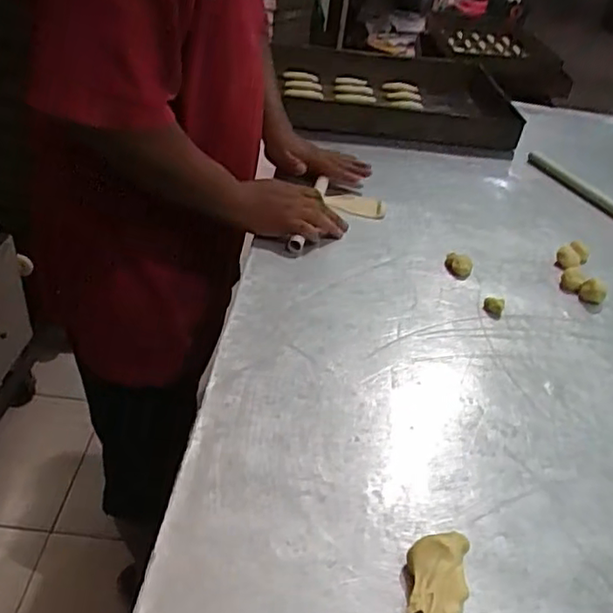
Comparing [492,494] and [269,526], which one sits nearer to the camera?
[269,526]

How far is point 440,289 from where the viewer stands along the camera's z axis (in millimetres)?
812

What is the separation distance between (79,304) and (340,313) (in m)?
1.083

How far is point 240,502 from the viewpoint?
527 mm

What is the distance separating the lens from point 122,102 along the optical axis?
65.5cm

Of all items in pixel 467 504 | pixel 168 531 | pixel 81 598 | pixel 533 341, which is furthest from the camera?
pixel 81 598

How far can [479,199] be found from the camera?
1.033m

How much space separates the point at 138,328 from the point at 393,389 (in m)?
1.146

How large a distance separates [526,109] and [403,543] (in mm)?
1120

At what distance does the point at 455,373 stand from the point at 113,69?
470mm

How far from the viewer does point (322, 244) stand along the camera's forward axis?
2.831ft

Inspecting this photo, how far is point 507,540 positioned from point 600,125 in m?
1.153

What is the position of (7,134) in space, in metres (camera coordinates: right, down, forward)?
(-0.643, -0.371, 1.354)

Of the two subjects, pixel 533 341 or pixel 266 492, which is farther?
pixel 533 341

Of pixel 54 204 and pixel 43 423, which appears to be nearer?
pixel 54 204

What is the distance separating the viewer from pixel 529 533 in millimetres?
537

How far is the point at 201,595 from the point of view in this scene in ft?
1.518

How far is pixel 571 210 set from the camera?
1.038 metres

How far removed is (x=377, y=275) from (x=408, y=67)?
0.724 m

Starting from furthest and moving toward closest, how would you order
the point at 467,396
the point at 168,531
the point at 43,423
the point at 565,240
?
1. the point at 43,423
2. the point at 565,240
3. the point at 467,396
4. the point at 168,531

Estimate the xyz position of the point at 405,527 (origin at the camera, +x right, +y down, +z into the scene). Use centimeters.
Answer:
(8.3, 18.5, 52.8)

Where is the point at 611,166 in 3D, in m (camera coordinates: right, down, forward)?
(0.702, -0.322, 1.450)

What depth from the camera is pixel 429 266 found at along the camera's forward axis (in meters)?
0.847
